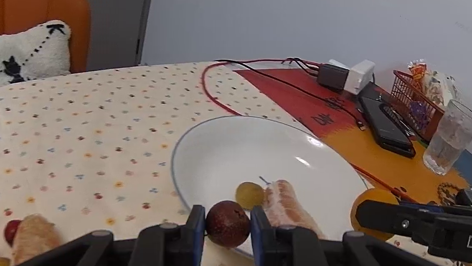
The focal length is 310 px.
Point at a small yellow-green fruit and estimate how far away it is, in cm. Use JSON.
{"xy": [249, 193], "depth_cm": 27.8}
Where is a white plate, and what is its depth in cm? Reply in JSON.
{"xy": [225, 144], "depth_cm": 33.9}
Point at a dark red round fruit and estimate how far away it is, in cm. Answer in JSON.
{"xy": [228, 223], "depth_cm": 13.7}
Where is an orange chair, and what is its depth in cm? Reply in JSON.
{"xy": [3, 2], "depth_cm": 59.5}
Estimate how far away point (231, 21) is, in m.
1.262
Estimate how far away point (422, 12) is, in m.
0.674
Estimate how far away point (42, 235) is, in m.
0.187
